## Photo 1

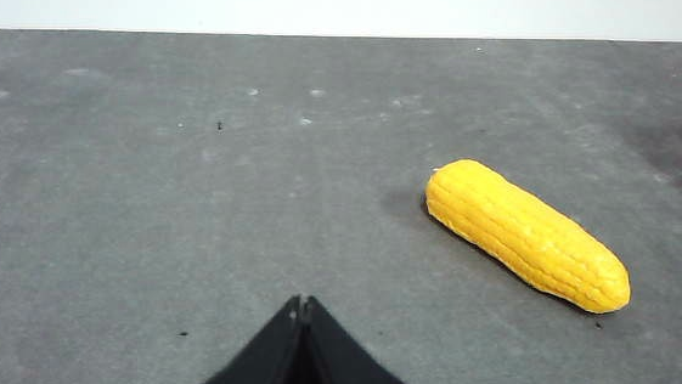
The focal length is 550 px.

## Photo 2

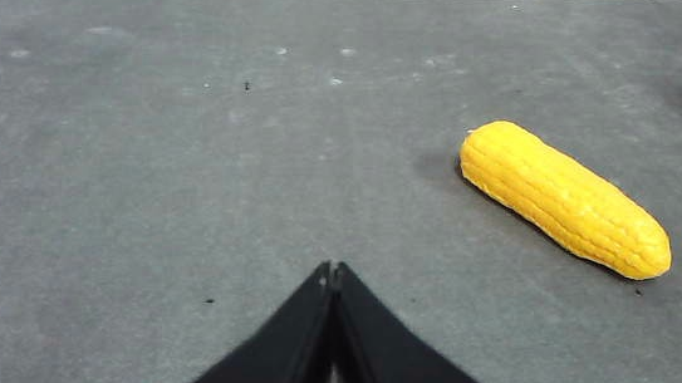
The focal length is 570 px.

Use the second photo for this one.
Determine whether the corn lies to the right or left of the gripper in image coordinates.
right
